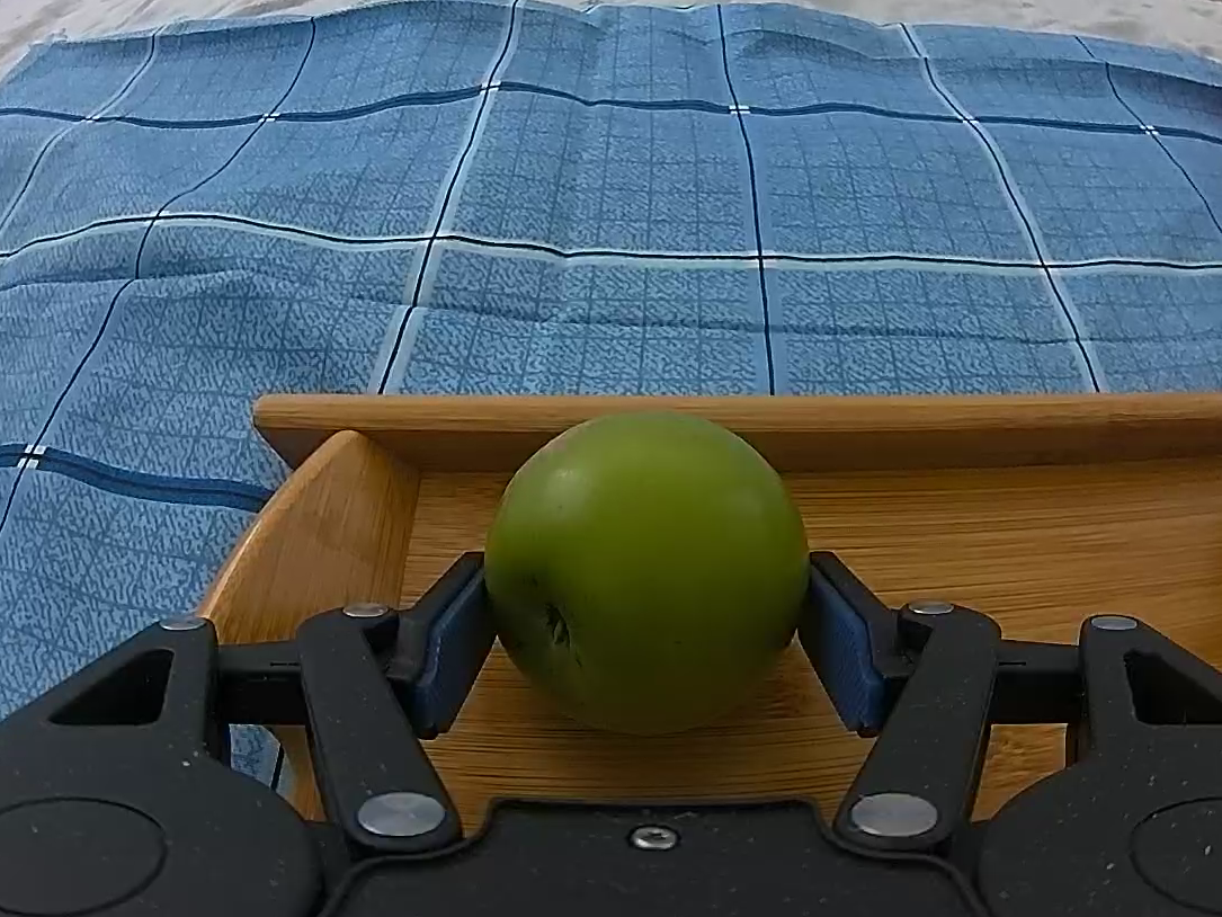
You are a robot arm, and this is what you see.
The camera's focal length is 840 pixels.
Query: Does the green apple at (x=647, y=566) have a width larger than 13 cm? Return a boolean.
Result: false
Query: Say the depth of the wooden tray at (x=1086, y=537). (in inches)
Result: Roughly 7.5 in from the viewpoint.
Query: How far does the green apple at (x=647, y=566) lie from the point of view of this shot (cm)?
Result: Estimated at 12.1 cm.
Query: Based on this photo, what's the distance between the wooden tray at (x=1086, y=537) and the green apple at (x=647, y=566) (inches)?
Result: Close to 5.2 in.
